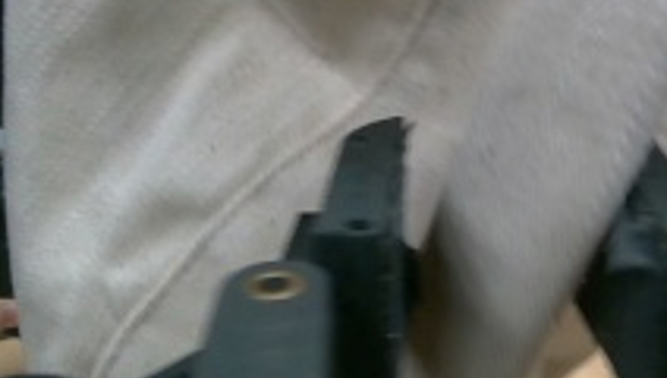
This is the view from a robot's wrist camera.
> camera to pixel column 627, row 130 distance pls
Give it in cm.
7.7 centimetres
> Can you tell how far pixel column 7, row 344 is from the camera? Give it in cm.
54.8 centimetres
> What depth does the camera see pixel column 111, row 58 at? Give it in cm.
17.5 centimetres
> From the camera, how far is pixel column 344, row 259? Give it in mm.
79 millimetres
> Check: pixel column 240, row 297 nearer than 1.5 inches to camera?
nope
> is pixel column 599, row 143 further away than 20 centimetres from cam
nope
